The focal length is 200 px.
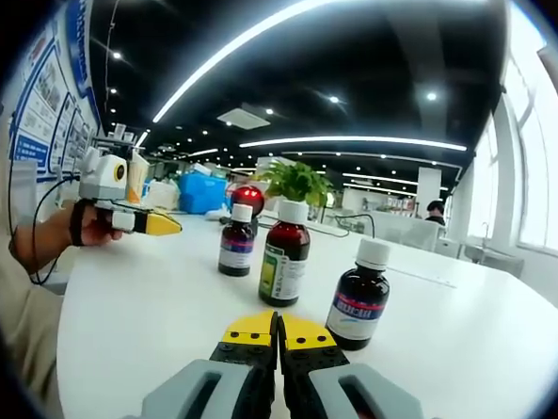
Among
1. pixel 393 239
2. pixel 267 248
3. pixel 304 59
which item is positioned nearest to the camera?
pixel 267 248

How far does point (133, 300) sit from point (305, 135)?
493.6 cm

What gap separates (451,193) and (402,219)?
539.8cm

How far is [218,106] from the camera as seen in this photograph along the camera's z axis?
3.939 metres

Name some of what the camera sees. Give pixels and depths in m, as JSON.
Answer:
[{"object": "green label", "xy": [271, 272], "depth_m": 0.202}, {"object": "small dark bottle", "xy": [238, 242], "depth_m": 0.261}, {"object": "plant", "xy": [295, 181], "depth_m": 0.927}, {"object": "white table", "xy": [144, 306], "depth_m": 0.143}, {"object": "blue box", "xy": [199, 193], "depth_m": 0.715}, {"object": "blue label", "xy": [358, 299], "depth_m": 0.136}]

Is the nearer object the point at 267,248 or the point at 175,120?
the point at 267,248

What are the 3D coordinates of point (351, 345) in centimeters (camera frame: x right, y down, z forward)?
(6.2, 11.6, 13.4)

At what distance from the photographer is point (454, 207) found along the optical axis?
148.36 inches

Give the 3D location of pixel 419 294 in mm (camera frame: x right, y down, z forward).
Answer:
(253, 150, 269)

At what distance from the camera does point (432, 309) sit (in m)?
0.209

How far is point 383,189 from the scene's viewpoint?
472.3cm

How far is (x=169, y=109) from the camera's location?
160.13 inches

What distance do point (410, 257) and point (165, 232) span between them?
71.3 centimetres

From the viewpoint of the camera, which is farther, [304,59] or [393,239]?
[304,59]

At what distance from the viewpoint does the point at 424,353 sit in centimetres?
11.5

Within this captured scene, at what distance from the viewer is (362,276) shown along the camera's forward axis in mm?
145

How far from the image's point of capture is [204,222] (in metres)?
0.604

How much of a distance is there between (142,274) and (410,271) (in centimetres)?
55.3
